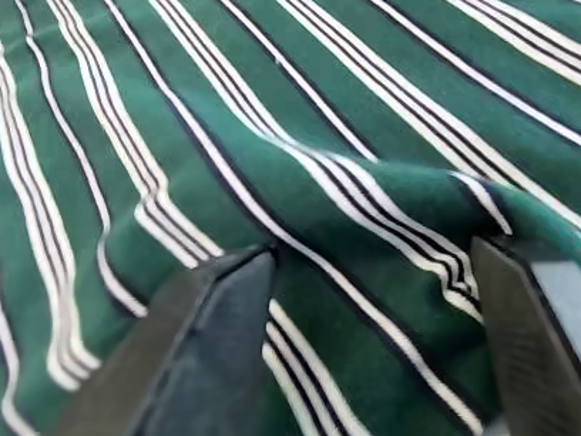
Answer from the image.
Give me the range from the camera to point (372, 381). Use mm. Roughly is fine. 91 mm
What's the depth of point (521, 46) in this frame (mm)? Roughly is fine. 115 mm
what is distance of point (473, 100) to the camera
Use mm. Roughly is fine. 114 mm
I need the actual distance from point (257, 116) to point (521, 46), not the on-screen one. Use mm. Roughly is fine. 82 mm
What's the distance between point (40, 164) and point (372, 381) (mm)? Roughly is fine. 137 mm
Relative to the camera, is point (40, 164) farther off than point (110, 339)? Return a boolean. True
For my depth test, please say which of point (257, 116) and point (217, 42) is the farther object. Point (217, 42)
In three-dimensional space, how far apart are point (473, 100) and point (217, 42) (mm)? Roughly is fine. 102 mm
